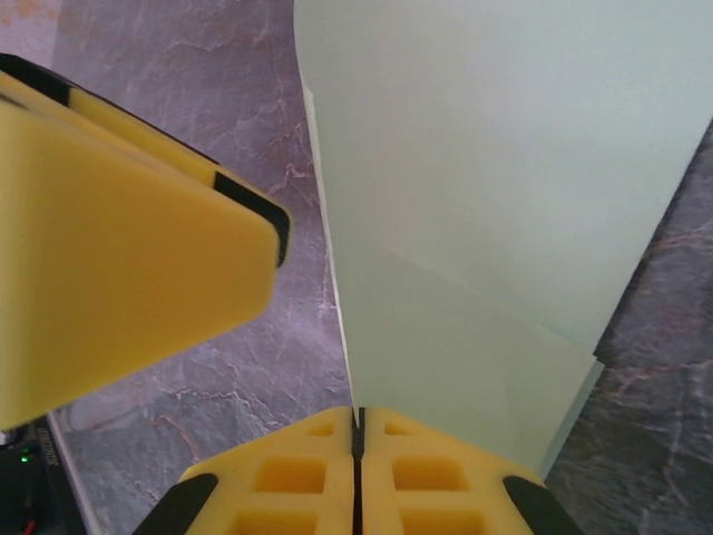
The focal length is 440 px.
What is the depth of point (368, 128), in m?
0.14
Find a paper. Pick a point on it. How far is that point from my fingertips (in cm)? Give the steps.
Where the fingertips would meet: at (362, 427), depth ≈ 9.3 cm
Paper: at (510, 139), depth ≈ 10.2 cm
Forward = object depth - fingertip depth = 10.2 - 9.3 = 0.9 cm
Right of the fingertips ≈ 3.5 cm
Down from the fingertips ≈ -6.4 cm
Total distance = √(forward² + right² + down²) = √(0.9² + 3.5² + (-6.4)²) = 7.3 cm
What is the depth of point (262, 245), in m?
0.07
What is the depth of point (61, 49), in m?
0.42
